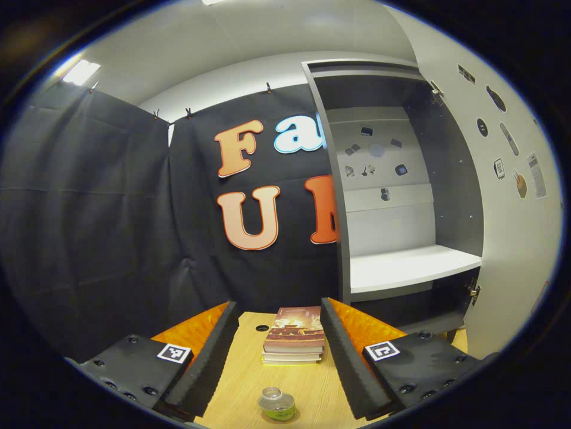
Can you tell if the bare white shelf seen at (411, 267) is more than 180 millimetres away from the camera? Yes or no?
yes

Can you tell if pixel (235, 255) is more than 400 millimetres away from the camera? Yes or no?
yes

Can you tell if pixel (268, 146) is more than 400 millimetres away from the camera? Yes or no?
yes

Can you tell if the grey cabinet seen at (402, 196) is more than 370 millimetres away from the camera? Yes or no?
yes

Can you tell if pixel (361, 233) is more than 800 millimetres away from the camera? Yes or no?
no

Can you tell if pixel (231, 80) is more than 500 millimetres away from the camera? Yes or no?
yes

